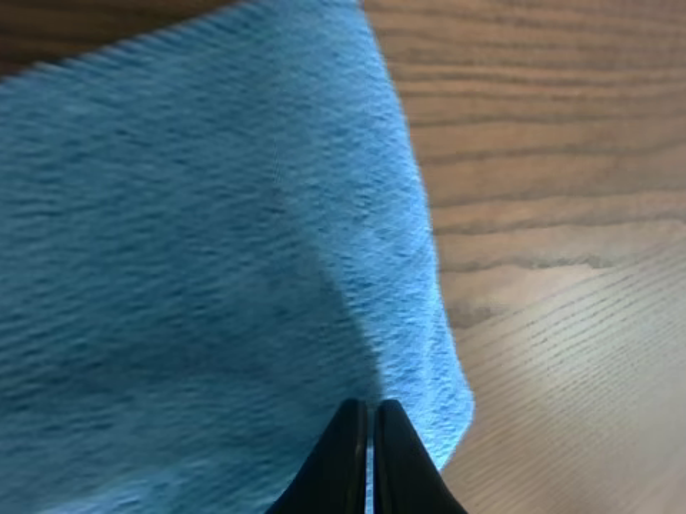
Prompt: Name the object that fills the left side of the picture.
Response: It is a piece of cloth, possibly a towel.

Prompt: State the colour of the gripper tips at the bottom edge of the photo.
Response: The gripper tips are black.

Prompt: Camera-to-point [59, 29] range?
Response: 0.097 metres.

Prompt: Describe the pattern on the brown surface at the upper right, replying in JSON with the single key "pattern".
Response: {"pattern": "wood grain with dark wavy lines"}

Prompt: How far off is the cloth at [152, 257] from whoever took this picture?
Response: 0.092 metres.

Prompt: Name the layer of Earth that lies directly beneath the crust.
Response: The mantle

